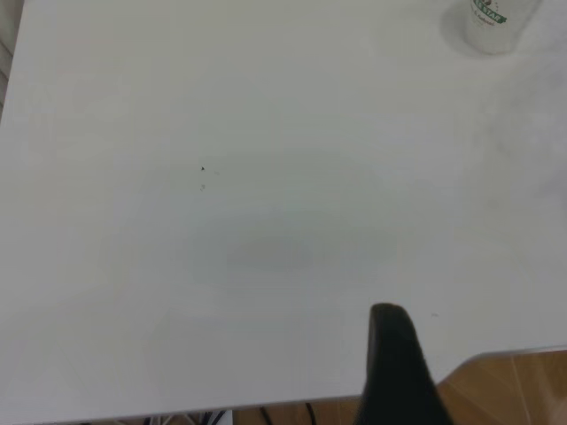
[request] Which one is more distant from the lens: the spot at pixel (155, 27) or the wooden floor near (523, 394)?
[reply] The wooden floor near (523, 394).
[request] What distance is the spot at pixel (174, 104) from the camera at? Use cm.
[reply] 58.8 centimeters.
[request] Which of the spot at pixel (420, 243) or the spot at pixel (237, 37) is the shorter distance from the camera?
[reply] The spot at pixel (420, 243).
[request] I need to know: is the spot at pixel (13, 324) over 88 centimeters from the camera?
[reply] No.
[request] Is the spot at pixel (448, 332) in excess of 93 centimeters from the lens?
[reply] No.
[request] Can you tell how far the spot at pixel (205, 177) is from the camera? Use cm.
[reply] 54.7 centimeters.
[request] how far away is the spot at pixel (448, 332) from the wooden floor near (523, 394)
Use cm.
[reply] 84.8 centimeters.
